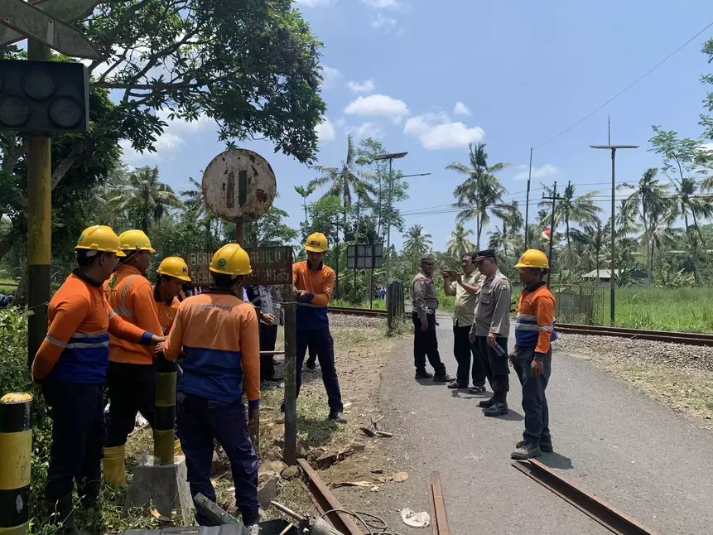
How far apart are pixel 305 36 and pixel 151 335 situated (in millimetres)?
10928

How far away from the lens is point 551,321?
5.22 metres

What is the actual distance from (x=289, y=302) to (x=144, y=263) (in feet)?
4.38

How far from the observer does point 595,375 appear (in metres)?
9.60

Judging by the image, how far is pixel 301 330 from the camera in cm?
613

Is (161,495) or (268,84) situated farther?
(268,84)

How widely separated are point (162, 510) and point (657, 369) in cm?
958

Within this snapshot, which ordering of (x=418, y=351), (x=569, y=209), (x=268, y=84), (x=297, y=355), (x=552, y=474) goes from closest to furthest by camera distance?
(x=552, y=474), (x=297, y=355), (x=418, y=351), (x=268, y=84), (x=569, y=209)

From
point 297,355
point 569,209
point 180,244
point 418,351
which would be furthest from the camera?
point 569,209

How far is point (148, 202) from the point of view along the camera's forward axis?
124 ft

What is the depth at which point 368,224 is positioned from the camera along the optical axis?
36.4 m

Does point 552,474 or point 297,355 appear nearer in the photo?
point 552,474

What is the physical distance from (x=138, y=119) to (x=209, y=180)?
856cm

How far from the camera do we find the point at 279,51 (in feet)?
41.2

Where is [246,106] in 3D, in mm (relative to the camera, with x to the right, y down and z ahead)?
(-2680, -3914, 13060)

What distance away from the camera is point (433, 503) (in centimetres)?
418

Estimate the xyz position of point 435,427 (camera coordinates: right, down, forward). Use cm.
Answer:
(90, 183, 624)

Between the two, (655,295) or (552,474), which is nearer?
(552,474)

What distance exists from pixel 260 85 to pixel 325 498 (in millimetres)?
11109

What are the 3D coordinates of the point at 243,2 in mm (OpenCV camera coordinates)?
(-2495, -5829, 11774)

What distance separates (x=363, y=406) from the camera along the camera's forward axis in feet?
23.4

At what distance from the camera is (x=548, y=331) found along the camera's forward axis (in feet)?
17.0

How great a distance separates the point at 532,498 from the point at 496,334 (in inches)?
94.4
